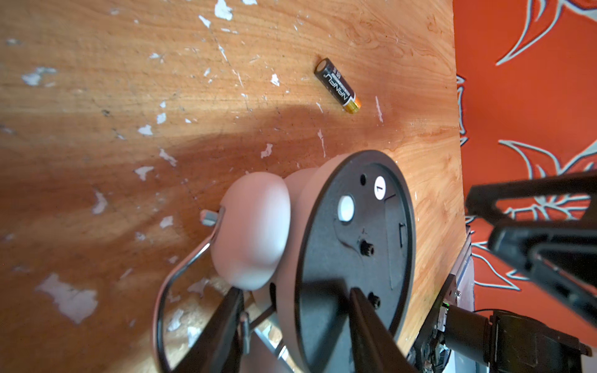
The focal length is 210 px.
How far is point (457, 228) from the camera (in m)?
0.458
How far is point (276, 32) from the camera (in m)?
0.139
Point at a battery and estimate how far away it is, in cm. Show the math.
Location: (328, 74)
Opposite edges: (319, 63), (358, 110)
Apparent span = sqrt((358 - 319)^2 + (110 - 63)^2) = 61 px
Physical span ≈ 4.9 cm
Depth = focal length * physical span / apparent span = 210 * 4.9 / 61 = 16.9 cm
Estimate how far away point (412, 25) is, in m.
0.300
